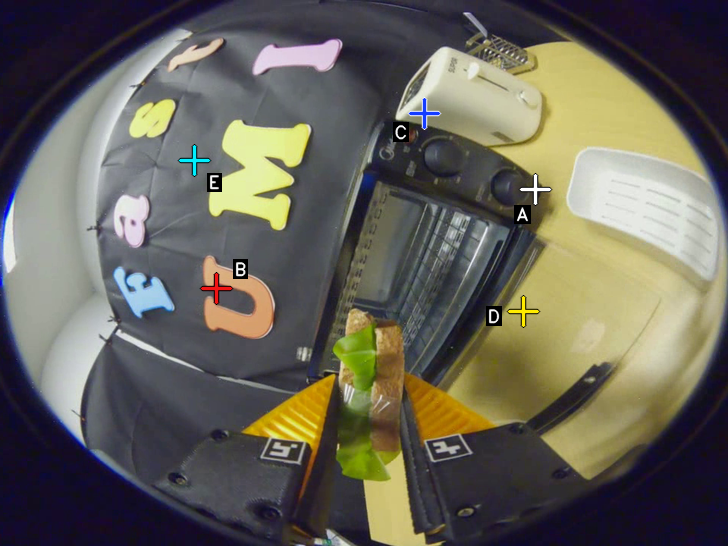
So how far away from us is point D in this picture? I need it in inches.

8.2 inches from the camera.

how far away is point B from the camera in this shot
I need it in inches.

29.3 inches.

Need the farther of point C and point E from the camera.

Point E, it's more distant.

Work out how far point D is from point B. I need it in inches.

34.1 inches

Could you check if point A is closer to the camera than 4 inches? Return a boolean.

false

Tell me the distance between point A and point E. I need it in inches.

They're about 33.9 inches apart.

